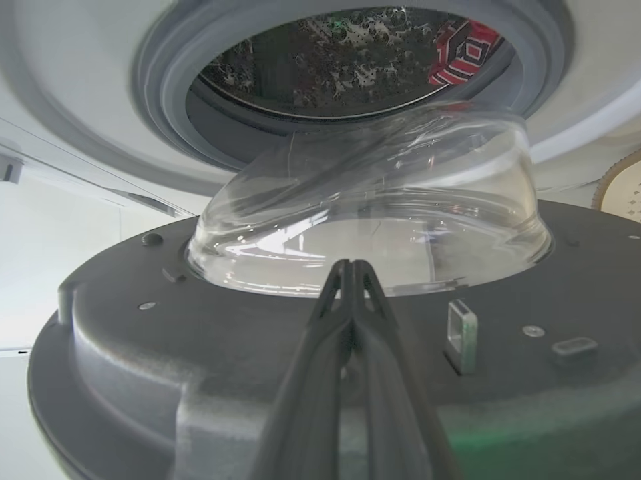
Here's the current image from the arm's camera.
Judging from the image, how far is the surface at x=512, y=28 from the surface at x=249, y=128 (cm)? Say it as you would aloud. -> twenty-six centimetres
Tell me the distance between the surface at x=85, y=39 and the surface at x=550, y=48. (Unit: cm) Say it as you would aloud. -> twenty-five centimetres
Work out which of the surface at x=388, y=107 and the surface at x=85, y=39 is closer to the camera. -> the surface at x=85, y=39
camera to the surface at x=512, y=28 distance pls
(Unit: cm) Say it as you would aloud. -> seventeen centimetres
More than 60 centimetres between the camera and the surface at x=249, y=128? Answer yes or no. -> no
how far away is the surface at x=550, y=48 from the camera in this shot
(Unit: cm) Say it as you would aloud. -> eighteen centimetres
Camera-to-surface at x=214, y=109 range (cm)? Say it as you would aloud. -> thirty-one centimetres
